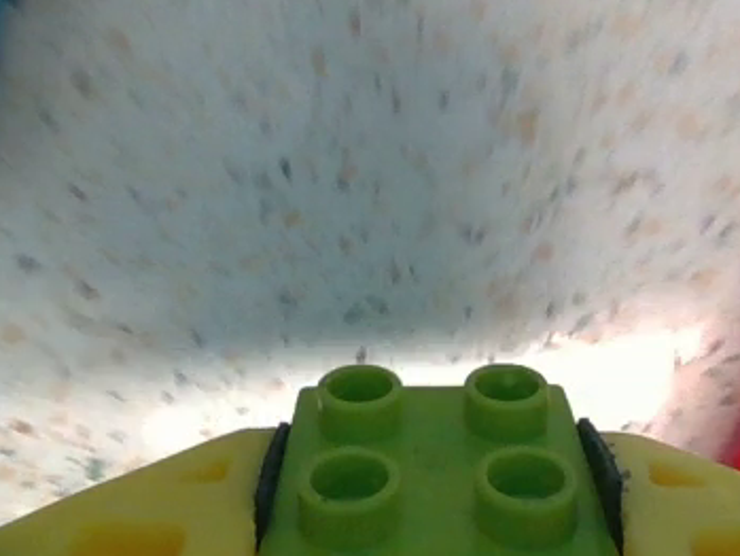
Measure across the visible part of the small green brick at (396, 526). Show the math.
True size ≈ 2.8 cm
Edges: (270, 526), (605, 526)
Size in pixels = 605 - 270 = 335 px
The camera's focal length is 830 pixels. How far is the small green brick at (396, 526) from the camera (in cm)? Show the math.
Distance from the camera = focal length · true size / size in pixels = 830 · 2.8 / 335 = 6.9 cm
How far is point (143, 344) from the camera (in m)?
0.127
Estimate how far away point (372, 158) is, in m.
0.124
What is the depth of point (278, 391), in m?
0.130
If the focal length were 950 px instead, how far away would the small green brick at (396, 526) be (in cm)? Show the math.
Distance from the camera = focal length · true size / size in pixels = 950 · 2.8 / 335 = 7.9 cm
